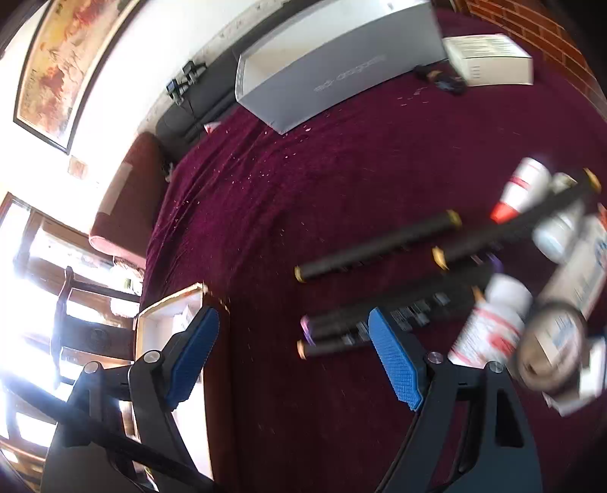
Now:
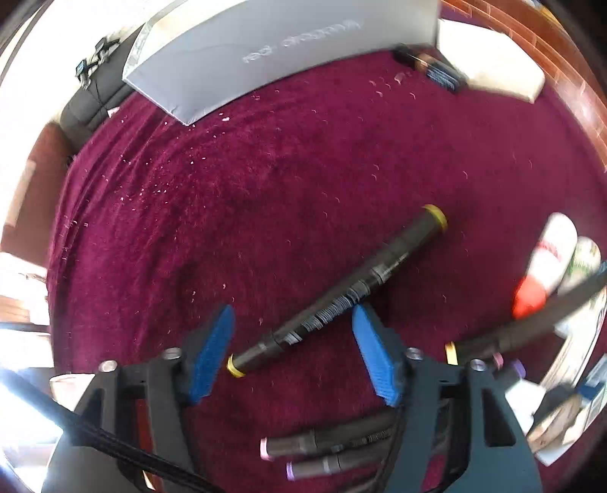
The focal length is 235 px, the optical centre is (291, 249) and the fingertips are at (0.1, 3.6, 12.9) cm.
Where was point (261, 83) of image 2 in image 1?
[329, 105]
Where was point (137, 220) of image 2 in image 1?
[245, 194]
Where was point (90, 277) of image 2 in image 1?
[198, 236]
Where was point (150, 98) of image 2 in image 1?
[257, 116]
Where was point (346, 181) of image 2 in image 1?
[380, 160]
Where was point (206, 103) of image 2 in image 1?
[294, 119]
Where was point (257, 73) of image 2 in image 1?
[325, 98]
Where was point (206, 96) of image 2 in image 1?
[294, 115]
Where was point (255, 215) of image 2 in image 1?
[324, 183]
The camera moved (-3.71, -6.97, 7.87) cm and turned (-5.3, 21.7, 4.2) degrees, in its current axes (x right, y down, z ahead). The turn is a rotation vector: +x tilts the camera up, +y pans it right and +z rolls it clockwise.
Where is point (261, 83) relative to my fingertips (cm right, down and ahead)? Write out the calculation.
Match in image 1: (329, 105)
Lens distortion: too large to triangulate
Depth ≈ 17.6 cm
Right of the camera ≈ -2.8 cm
Down from the camera ≈ -15.4 cm
From the fingertips = (right, down, depth) - fingertips = (-2.8, -15.4, 17.6) - (0.1, 3.6, 12.9) = (-2.9, -19.0, 4.7) cm
Would closing now pinch that exact spot? no
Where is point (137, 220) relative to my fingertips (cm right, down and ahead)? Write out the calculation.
Match in image 1: (245, 194)
Lens distortion: large, but it has little effect on this depth
Without the rotation = (245, 194) rotated by (5.3, -21.7, -4.2) degrees = (131, 166)
Shift in y = 166 - 220 = -54 px
Pixels from centre = 166 - 249 = -83 px
Depth = (focal length × move down - pixels from centre × move ahead) / shift = (235 × (-6.97) - (-83) × 7.87) / (-54) = (-1637.95 - (-653.21)) / (-54) = -984.74 / (-54) = 18.2 cm
Right of the camera ≈ -14.2 cm
Down from the camera ≈ -2.7 cm
From the fingertips = (right, down, depth) - fingertips = (-14.2, -2.7, 18.2) - (0.1, 3.6, 12.9) = (-14.3, -6.3, 5.3) cm
Would closing now pinch that exact spot? no
